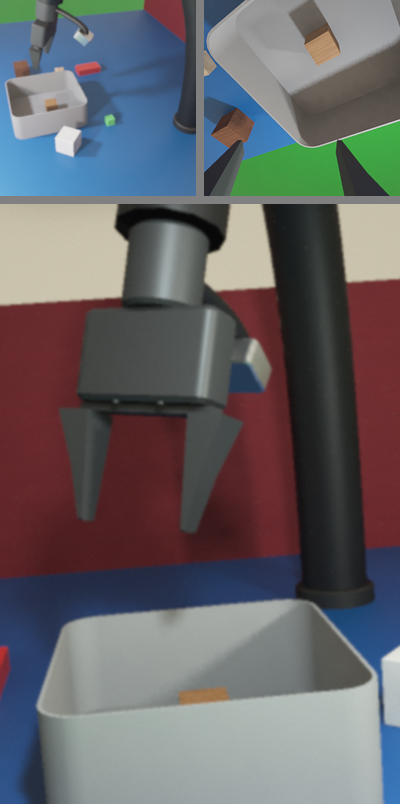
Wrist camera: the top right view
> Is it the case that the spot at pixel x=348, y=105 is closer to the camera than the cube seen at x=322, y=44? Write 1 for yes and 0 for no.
0
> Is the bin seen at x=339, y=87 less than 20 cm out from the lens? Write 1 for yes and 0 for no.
0
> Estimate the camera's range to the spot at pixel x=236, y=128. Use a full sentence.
Judging by eye, the spot at pixel x=236, y=128 is 32.8 cm from the camera.
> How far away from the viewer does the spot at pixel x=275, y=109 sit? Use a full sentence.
From where the picture was taken, the spot at pixel x=275, y=109 is about 26.0 cm away.
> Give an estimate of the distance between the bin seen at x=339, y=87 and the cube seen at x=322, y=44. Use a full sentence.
distance from the bin seen at x=339, y=87 to the cube seen at x=322, y=44 is roughly 9.8 cm
